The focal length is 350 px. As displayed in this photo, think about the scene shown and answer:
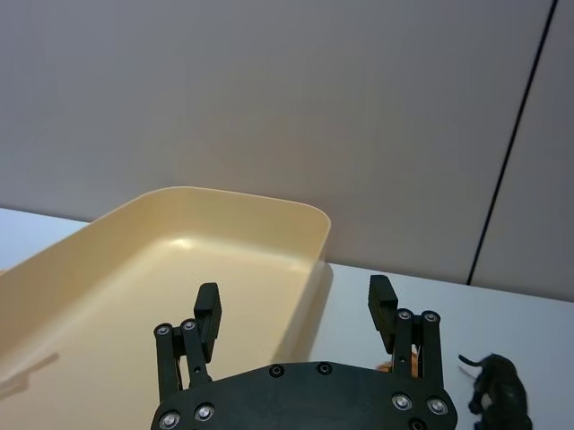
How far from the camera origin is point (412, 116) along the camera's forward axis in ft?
1.169

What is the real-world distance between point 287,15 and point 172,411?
352mm

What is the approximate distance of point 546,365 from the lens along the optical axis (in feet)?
1.055

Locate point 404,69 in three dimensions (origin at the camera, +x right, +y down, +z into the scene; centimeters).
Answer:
(11.4, -14.1, 33.9)

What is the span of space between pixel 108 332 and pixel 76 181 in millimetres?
280

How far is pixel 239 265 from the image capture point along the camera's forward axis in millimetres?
447

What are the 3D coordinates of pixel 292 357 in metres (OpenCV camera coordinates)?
(0.006, 0.126, 0.312)

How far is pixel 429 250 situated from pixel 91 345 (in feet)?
1.230

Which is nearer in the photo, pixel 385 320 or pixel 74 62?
pixel 385 320

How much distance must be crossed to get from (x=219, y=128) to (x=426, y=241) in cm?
28.0

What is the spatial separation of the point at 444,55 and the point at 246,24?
19.7 centimetres

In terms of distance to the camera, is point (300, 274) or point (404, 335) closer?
point (404, 335)

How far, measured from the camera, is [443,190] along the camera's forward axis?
0.382m

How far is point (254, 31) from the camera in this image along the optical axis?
361 mm

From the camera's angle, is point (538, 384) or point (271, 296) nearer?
point (538, 384)

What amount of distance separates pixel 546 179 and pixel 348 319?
0.794 ft

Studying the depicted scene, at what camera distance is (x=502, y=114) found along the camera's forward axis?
33.3 centimetres

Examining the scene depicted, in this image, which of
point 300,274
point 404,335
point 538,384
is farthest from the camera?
point 300,274

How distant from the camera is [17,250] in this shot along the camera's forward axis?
0.479 metres

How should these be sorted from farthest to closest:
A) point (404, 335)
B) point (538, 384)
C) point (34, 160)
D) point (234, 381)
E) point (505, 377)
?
point (34, 160)
point (538, 384)
point (505, 377)
point (404, 335)
point (234, 381)

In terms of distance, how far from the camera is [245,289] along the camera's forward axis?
40.6 cm

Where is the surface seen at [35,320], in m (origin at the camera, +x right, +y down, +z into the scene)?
(-0.231, 0.097, 0.323)

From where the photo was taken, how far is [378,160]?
387mm
